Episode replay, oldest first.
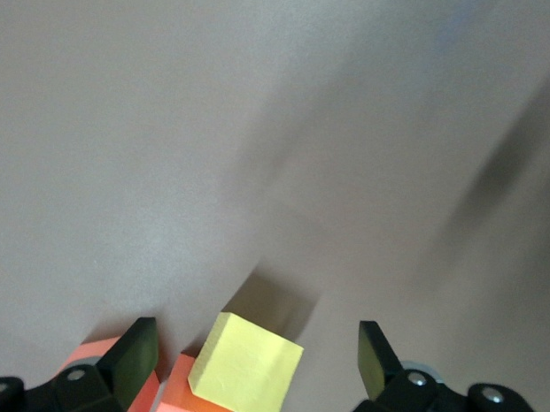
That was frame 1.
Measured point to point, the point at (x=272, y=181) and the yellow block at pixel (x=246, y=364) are 5.7 inches apart.
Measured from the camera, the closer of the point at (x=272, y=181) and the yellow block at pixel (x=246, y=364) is the yellow block at pixel (x=246, y=364).
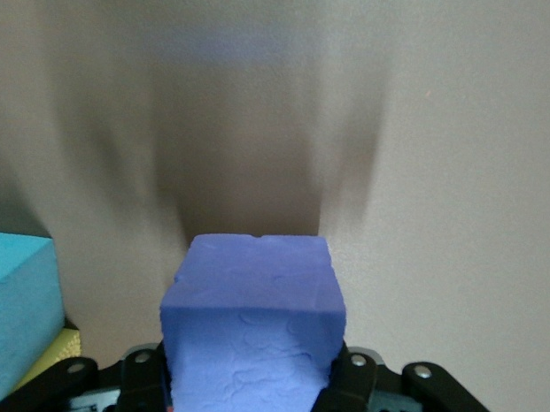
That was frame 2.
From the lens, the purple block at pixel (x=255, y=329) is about 4.3 inches away.
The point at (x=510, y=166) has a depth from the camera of 6.2 inches.
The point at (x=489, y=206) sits 6.6 inches from the camera.
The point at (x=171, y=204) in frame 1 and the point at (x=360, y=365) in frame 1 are 8.0 inches apart.
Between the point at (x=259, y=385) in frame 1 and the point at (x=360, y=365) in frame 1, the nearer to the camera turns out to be the point at (x=360, y=365) in frame 1.
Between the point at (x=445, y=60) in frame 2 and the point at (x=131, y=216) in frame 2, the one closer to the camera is the point at (x=445, y=60) in frame 2.
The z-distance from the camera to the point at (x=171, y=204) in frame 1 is 11.5 inches.
